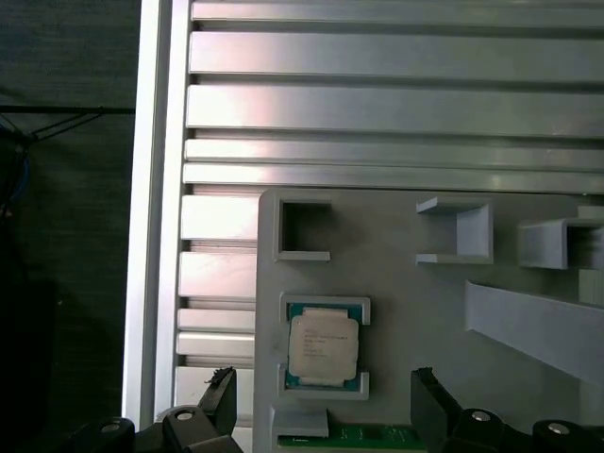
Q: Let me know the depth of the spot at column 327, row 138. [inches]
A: 10.5 in
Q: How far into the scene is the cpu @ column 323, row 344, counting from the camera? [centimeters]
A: 23.5 cm
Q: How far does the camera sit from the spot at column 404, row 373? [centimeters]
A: 24.8 cm
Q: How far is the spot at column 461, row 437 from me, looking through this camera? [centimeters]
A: 9.6 cm
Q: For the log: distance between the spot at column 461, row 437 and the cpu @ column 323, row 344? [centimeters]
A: 14.3 cm
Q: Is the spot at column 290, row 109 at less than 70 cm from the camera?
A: yes
